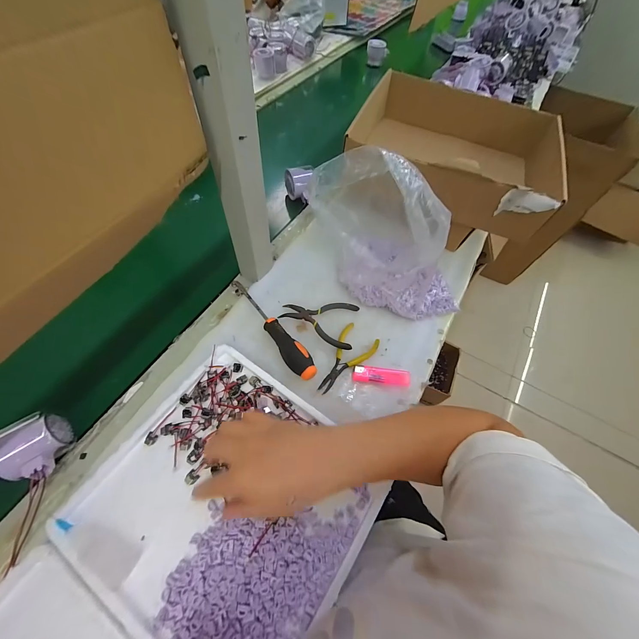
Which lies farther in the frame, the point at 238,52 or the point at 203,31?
the point at 238,52

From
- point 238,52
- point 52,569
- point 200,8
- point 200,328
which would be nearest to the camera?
point 200,8

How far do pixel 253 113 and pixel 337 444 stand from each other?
340 mm

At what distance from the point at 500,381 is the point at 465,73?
1.081m

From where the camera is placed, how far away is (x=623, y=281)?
1578 mm

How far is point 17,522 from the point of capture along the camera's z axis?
0.299 meters

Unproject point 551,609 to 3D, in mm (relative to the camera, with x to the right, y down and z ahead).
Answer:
(116, 146, 143)

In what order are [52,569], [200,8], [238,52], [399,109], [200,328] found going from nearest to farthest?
[200,8], [238,52], [52,569], [200,328], [399,109]

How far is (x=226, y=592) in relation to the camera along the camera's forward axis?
0.264 m

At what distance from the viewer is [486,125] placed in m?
0.551

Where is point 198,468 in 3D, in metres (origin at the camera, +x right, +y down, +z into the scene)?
(-0.136, 0.168, 0.320)

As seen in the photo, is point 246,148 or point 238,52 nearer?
point 238,52

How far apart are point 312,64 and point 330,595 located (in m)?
1.242

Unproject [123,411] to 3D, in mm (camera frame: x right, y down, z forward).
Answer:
(-251, 117, 364)

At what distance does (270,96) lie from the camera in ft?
2.543

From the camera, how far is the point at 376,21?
1085 millimetres

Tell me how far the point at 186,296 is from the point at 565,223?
1.335 meters

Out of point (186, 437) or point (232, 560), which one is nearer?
point (232, 560)

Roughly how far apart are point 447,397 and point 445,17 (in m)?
1.554

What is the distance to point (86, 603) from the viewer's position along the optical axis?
26.3 cm

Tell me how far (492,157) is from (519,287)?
1696mm

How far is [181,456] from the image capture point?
0.325m

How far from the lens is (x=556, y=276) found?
72.00 inches
